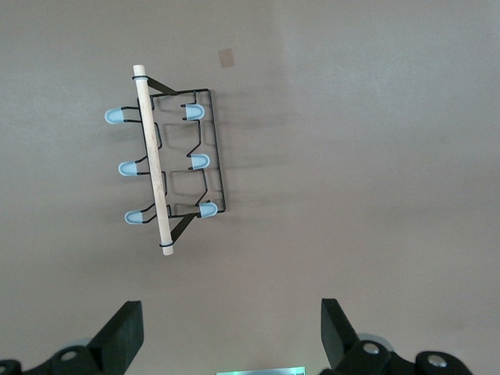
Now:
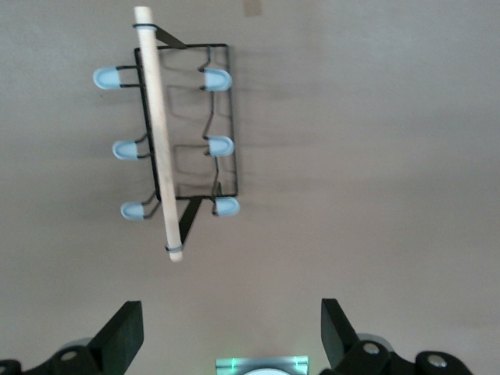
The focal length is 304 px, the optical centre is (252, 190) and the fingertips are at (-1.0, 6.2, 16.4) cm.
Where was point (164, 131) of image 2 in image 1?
[155, 151]
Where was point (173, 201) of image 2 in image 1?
[163, 205]
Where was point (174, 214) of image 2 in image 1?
[165, 215]
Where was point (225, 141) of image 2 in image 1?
[204, 158]
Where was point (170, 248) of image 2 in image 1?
[163, 244]
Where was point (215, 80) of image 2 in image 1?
[193, 112]
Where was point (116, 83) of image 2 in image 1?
[121, 119]
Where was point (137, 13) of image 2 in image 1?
[135, 69]
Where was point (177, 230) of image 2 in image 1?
[168, 229]
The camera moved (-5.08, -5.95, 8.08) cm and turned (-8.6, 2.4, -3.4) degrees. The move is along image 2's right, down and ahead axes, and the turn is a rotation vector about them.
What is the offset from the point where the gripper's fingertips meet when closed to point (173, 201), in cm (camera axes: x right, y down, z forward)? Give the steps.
In image 1: (163, 205)
Lens distortion: small
With the camera's turn undone = (163, 205) rotated by (8.6, -2.4, 3.4) degrees = (149, 153)
Shift in y = 153 - 201 = -48 px
Pixels from centre = 153 - 190 = -37 px
Depth = (focal length * move down - pixels from centre * move ahead) / shift = (304 * (-5.95) - (-37) * 8.08) / (-48) = (-1808.8 - (-298.96)) / (-48) = -1509.84 / (-48) = 31.5 cm
Right of the camera = (x - centre x) * depth / focal length = (173 - 252) * 31.5 / 304 = -8.2 cm
Down from the camera = (y - centre y) * depth / focal length = (201 - 190) * 31.5 / 304 = 1.1 cm
Offset = (right, down, depth) - fingertips = (-8.2, 1.1, 31.5) - (-1.0, 6.2, 16.4) = (-7.2, -5.1, 15.1) cm
Would the fingertips close on that exact spot? no
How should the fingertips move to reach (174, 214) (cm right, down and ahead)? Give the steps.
In image 1: (165, 215)
Lens distortion: small
With the camera's turn undone = (165, 215) rotated by (8.6, -2.4, 3.4) degrees = (151, 164)
Shift in y = 164 - 214 = -50 px
Pixels from centre = 164 - 190 = -26 px
Depth = (focal length * move down - pixels from centre * move ahead) / shift = (304 * (-5.95) - (-26) * 8.08) / (-50) = (-1808.8 - (-210.08)) / (-50) = -1598.72 / (-50) = 32.0 cm
Right of the camera = (x - centre x) * depth / focal length = (174 - 252) * 32.0 / 304 = -8.2 cm
Down from the camera = (y - centre y) * depth / focal length = (214 - 190) * 32.0 / 304 = 2.5 cm
Offset = (right, down, depth) - fingertips = (-8.2, 2.5, 32.0) - (-1.0, 6.2, 16.4) = (-7.2, -3.7, 15.6) cm
Would the fingertips close on that exact spot? no
